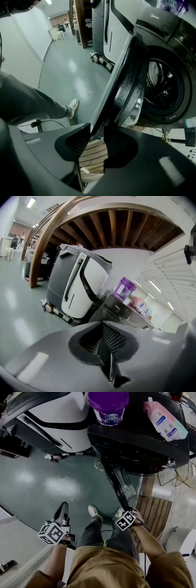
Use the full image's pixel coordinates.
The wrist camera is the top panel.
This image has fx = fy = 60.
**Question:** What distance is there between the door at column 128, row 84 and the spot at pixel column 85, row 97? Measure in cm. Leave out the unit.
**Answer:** 74.7

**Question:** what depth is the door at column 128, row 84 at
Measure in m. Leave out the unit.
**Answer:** 0.064

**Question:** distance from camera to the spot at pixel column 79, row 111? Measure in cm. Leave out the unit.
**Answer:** 71.8

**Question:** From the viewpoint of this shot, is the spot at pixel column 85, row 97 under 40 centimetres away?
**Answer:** no

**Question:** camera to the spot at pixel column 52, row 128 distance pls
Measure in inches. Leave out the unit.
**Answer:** 25.2

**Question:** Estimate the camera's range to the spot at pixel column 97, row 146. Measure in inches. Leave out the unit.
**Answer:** 24.6

